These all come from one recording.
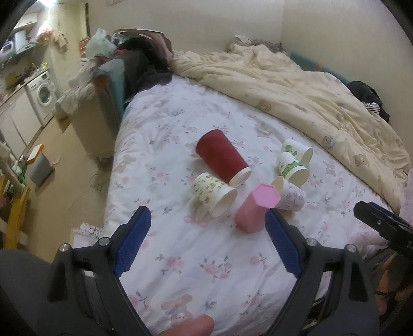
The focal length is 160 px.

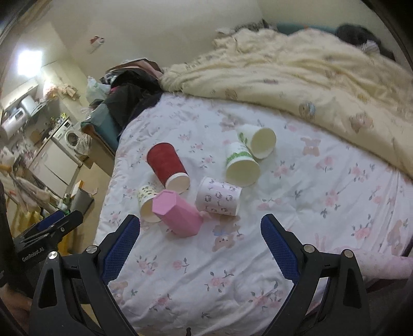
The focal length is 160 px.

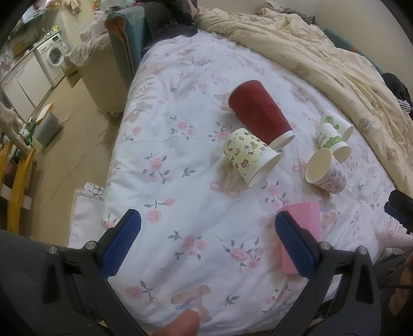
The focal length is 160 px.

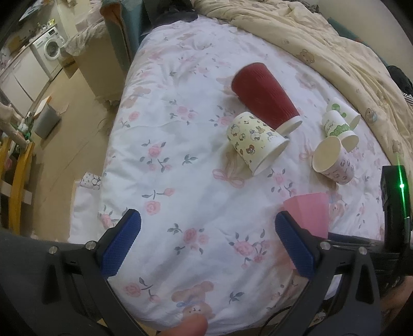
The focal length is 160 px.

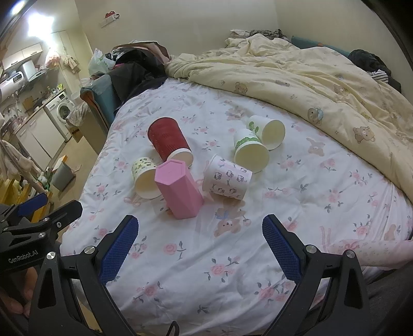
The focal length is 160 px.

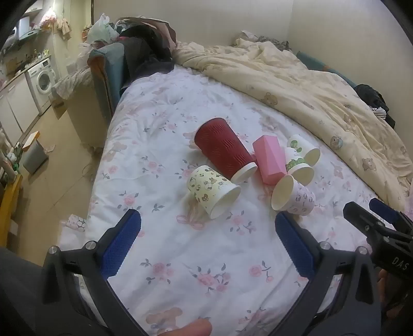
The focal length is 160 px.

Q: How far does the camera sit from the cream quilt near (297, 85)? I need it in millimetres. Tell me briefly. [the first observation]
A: 734 mm from the camera.
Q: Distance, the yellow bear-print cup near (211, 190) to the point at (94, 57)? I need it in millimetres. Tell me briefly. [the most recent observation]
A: Looks like 499 mm.
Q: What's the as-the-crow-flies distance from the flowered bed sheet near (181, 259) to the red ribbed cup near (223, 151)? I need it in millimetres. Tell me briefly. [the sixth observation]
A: Somewhere around 201 mm.
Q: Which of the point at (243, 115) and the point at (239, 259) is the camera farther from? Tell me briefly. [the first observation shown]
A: The point at (243, 115) is farther.
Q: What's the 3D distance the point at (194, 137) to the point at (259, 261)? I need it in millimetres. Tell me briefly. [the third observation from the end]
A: They're about 203 mm apart.
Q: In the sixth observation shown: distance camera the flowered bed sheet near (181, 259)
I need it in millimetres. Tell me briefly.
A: Approximately 206 mm.
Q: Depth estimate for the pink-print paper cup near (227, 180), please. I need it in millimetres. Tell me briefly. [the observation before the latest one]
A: 249 mm.
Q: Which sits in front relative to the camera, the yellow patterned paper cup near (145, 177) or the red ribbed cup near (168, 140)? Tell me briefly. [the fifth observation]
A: The yellow patterned paper cup is nearer.
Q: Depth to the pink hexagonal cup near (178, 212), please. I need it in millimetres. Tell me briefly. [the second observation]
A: Depth: 253 mm.
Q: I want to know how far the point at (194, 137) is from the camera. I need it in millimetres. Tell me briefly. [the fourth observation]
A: The depth is 246 mm.
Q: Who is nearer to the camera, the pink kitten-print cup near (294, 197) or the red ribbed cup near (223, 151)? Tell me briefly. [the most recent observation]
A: I'd say the pink kitten-print cup.
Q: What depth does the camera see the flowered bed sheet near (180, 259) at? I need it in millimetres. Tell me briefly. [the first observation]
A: I'd estimate 241 mm.
